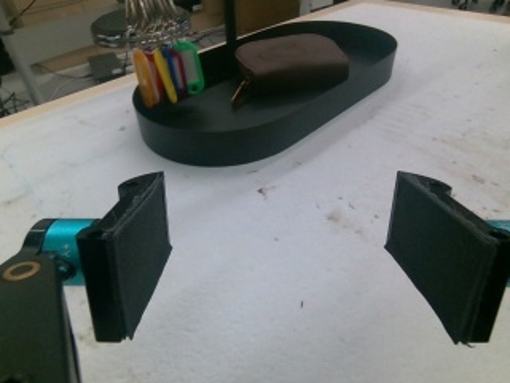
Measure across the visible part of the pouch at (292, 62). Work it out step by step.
True span ≈ 10.6 cm
Edge pixels: (243, 73), (345, 52)
Span in pixels = √((345 - 243)² + (73 - 52)²) = 104 px
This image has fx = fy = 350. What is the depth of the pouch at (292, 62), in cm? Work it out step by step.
Depth = focal length · true span / span in pixels = 350 · 10.6 / 104 = 35.7 cm
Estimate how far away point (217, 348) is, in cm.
15.5
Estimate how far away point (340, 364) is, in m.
0.15
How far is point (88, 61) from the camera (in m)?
2.16
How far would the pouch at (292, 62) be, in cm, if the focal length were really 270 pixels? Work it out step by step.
Depth = focal length · true span / span in pixels = 270 · 10.6 / 104 = 27.5 cm
